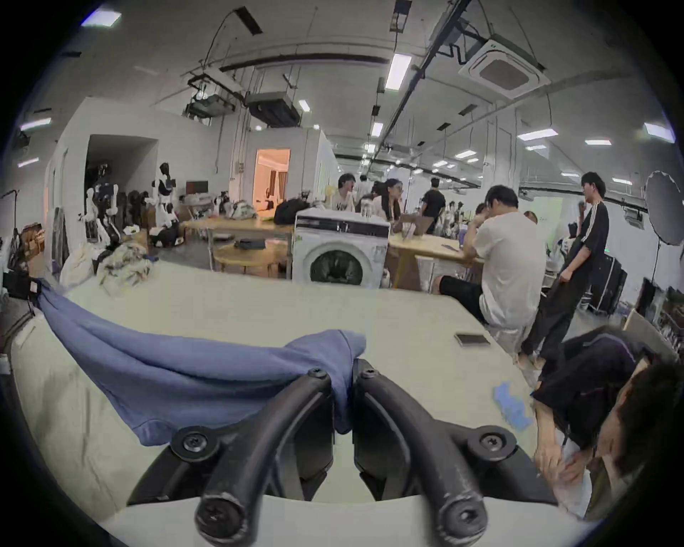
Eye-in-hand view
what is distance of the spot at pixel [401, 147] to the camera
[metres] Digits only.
6.95
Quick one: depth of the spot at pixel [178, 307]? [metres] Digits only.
0.56
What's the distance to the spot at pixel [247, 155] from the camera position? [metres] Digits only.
5.22
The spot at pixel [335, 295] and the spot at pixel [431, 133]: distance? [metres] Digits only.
9.18
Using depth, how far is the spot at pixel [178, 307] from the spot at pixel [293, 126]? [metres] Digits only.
6.41
